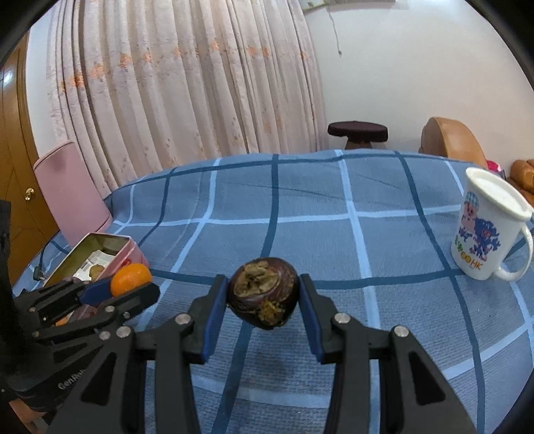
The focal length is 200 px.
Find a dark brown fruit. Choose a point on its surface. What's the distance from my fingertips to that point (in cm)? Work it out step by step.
Where the fingertips would meet: pixel (262, 285), depth ≈ 12.9 cm
Dark brown fruit: pixel (262, 295), depth ≈ 10.0 cm
Ahead = object depth - fingertip depth = 10.0 - 12.9 = -2.9 cm
Right of the fingertips ≈ 0.0 cm
Down from the fingertips ≈ -0.2 cm
Straight-line distance = sqrt(ahead^2 + right^2 + down^2) = sqrt((-2.9)^2 + 0.0^2 + (-0.2)^2) = 2.9 cm
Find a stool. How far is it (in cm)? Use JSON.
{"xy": [360, 134], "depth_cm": 158.0}
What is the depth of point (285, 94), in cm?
163.6
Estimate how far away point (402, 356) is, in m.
0.049
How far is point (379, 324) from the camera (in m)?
0.127
